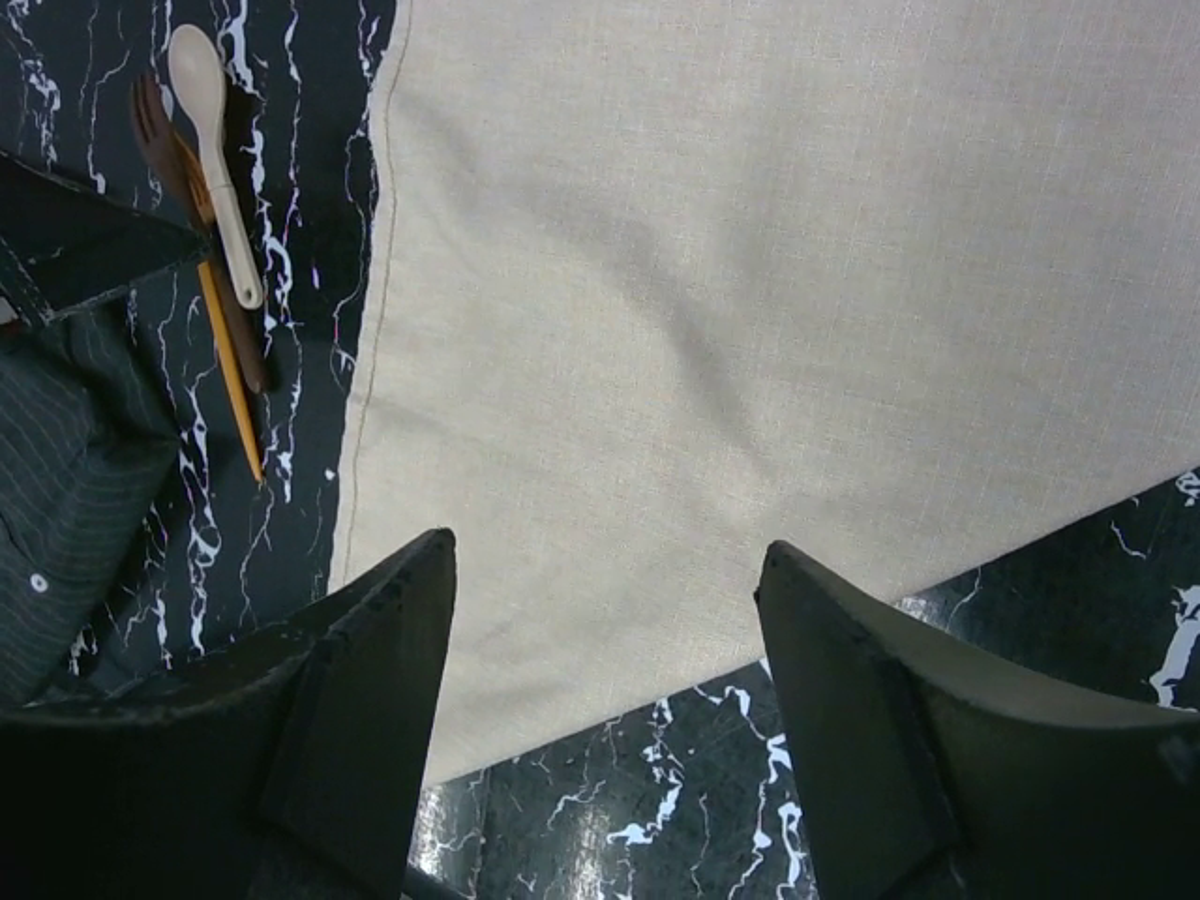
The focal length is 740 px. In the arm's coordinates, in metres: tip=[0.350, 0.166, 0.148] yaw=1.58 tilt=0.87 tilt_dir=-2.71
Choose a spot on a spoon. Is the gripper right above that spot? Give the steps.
Spoon: at (197, 75)
Where the gripper would land: (763, 477)
Gap right in the picture ≈ -0.272 m
Gap up in the picture ≈ 0.184 m
Picture right, in the arm's axes = (cos(yaw), sin(yaw)) = (cos(1.58), sin(1.58)) = (-0.009, 1.000)
Picture up, in the arm's axes = (-sin(yaw), cos(yaw)) = (-1.000, -0.009)
Move = gap right · picture right + gap up · picture up = -0.272 · (-0.009, 1.000) + 0.184 · (-1.000, -0.009) = (-0.182, -0.274) m
Goal = tip + move = (0.350, 0.166) + (-0.182, -0.274) = (0.168, -0.108) m
Length of the move = √((-0.182)² + (-0.274)²) = 0.329 m
Lined up (within 0.02 m)? 0.329 ≥ 0.02, so no
